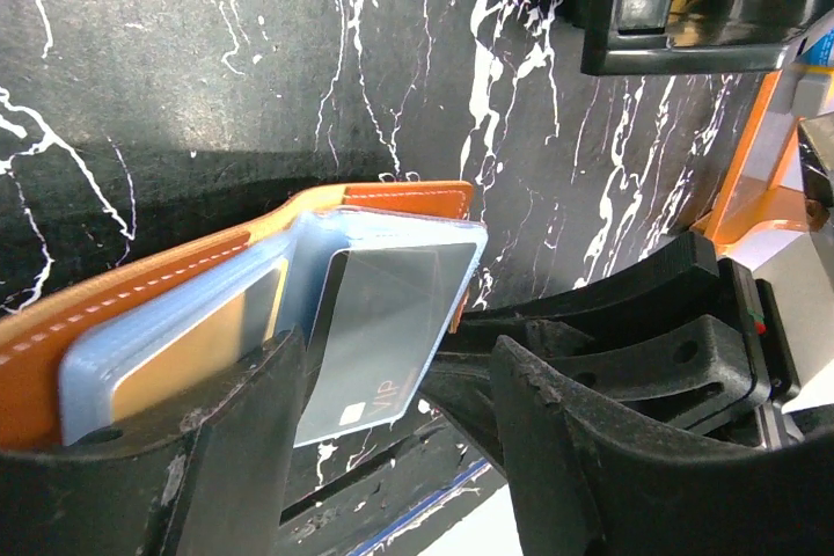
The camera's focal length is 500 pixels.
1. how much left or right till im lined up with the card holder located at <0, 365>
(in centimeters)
7.2 centimetres left
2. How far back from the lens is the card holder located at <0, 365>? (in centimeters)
Around 9.2 centimetres
